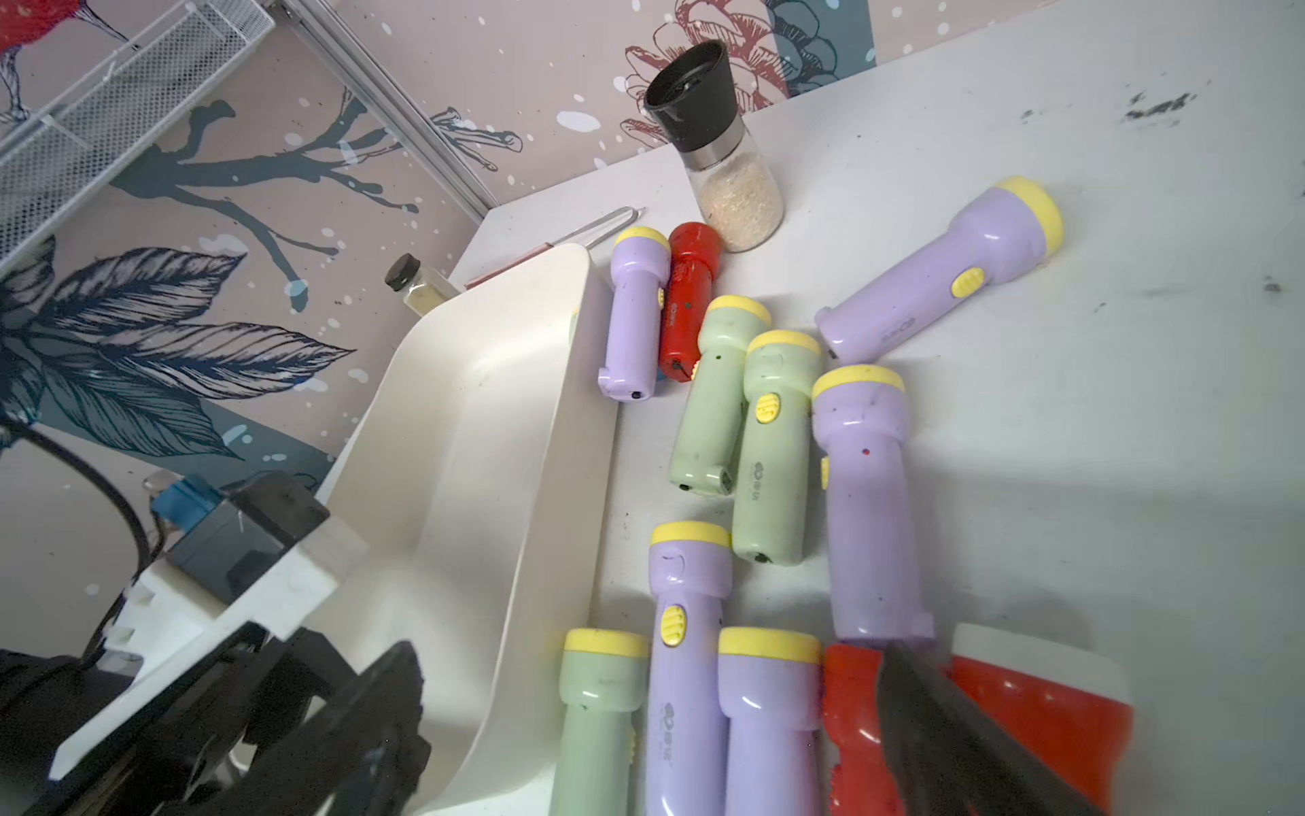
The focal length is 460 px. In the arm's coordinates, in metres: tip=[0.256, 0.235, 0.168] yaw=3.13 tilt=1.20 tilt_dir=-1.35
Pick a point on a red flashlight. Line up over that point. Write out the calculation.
Red flashlight: at (695, 242)
Spot straight below the gripper: (807, 728)
Error right in the image ≈ -0.023 m
Error up in the image ≈ 0.301 m
Image right, in the arm's axes = (cos(yaw), sin(yaw)) = (cos(3.13), sin(3.13)) = (-1.000, 0.012)
Image up, in the arm's axes = (-sin(yaw), cos(yaw)) = (-0.012, -1.000)
Move = error right · image right + error up · image up = -0.023 · (-1.000, 0.012) + 0.301 · (-0.012, -1.000) = (0.019, -0.301) m
Goal = tip + move = (0.256, 0.235) + (0.019, -0.301) = (0.275, -0.066) m
Length of the move = √(0.019² + (-0.301)²) = 0.302 m
Already lined up (within 0.02 m)? 0.302 ≥ 0.02, so no
